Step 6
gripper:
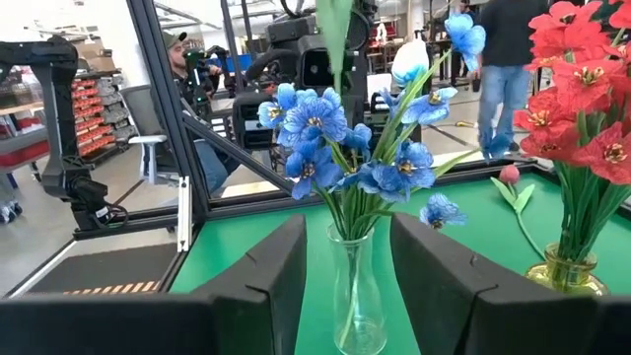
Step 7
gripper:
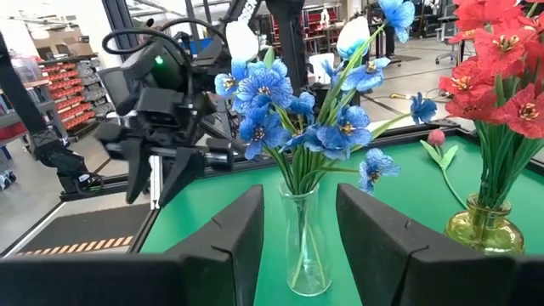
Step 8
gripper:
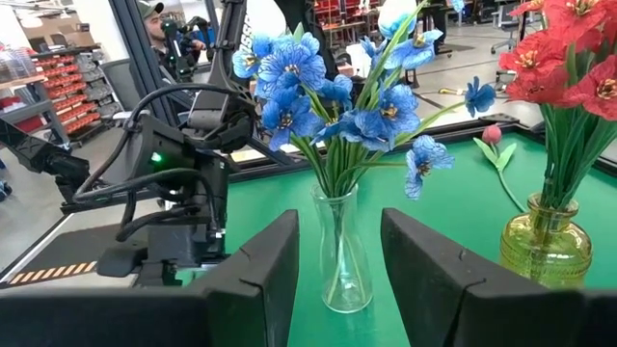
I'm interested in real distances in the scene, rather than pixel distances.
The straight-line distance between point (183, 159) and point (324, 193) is 0.14 meters.
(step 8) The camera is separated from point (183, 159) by 0.31 meters.
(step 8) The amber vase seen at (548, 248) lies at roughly 0.25 meters from the camera.
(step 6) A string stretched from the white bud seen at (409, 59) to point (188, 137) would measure 0.47 meters.
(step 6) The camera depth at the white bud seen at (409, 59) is 0.30 meters.
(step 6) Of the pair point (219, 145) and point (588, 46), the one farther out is point (219, 145).
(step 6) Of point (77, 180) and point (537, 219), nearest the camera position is point (537, 219).
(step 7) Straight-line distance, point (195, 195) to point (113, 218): 0.18 meters.
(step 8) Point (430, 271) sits 0.07 meters from the camera.
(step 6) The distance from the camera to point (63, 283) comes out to 1.94 meters.
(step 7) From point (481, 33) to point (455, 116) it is 0.06 meters.
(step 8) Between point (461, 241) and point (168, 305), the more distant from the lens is point (461, 241).
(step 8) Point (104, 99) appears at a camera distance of 4.32 meters.
